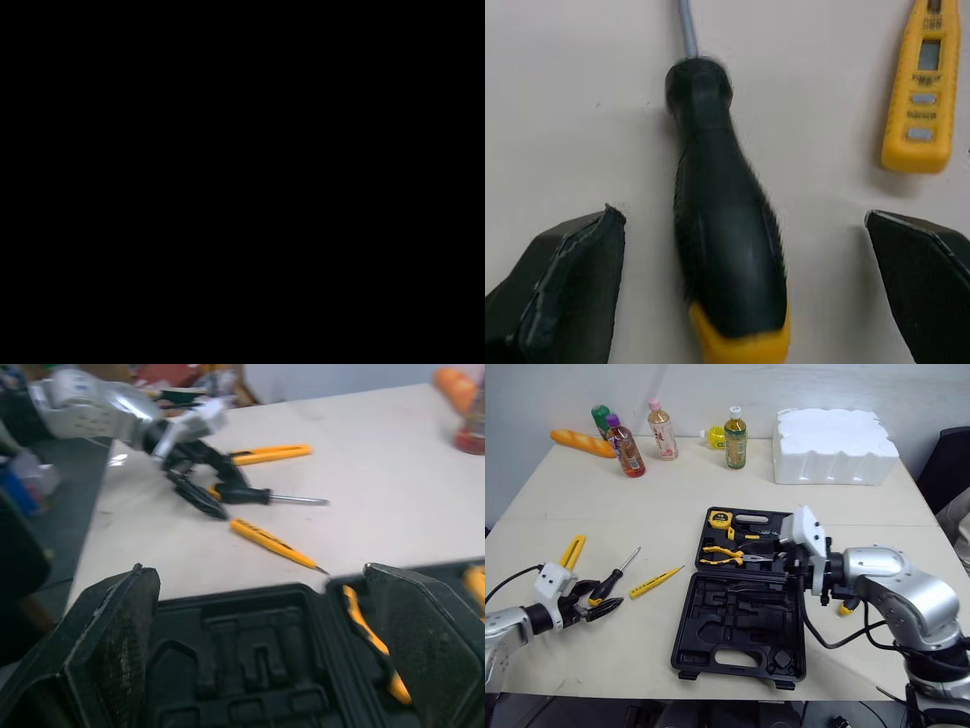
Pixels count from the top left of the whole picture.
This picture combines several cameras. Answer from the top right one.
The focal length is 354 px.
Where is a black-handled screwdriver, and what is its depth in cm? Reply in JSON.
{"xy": [727, 261], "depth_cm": 7.5}
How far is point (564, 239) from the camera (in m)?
0.07
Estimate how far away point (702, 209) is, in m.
0.08
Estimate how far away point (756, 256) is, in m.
0.08
